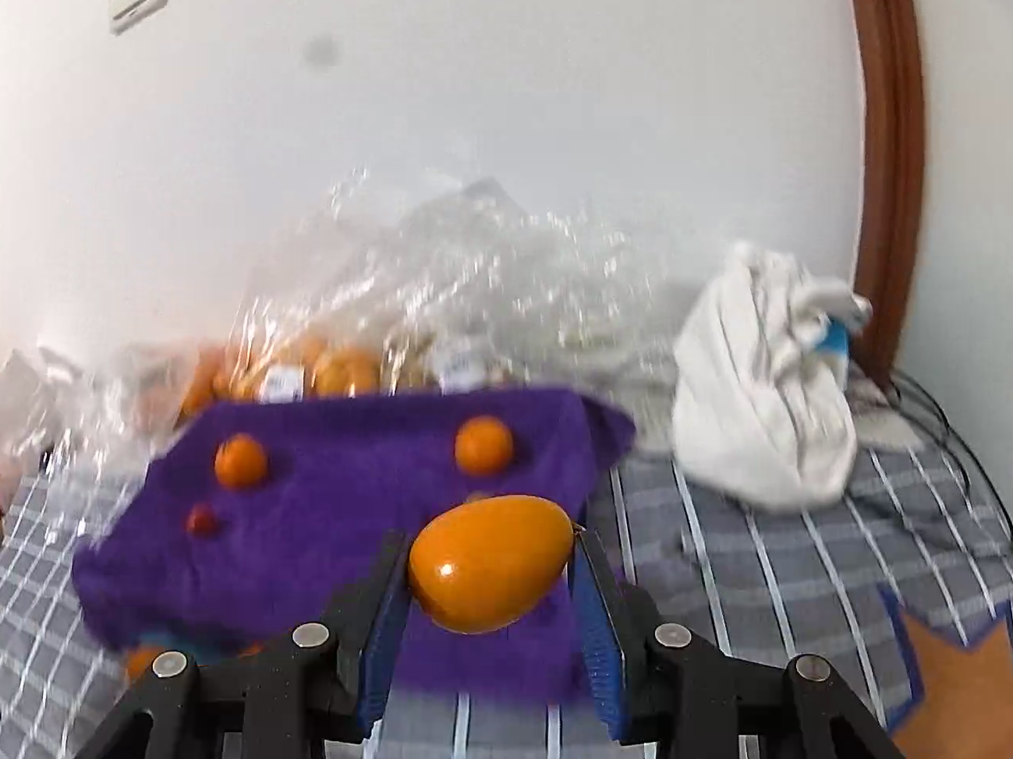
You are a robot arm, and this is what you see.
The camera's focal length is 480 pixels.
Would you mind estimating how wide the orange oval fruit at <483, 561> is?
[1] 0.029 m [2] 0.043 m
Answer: 1
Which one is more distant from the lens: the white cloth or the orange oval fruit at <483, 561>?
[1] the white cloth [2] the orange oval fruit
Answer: 1
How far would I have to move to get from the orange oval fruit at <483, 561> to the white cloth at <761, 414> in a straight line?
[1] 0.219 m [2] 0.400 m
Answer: 1
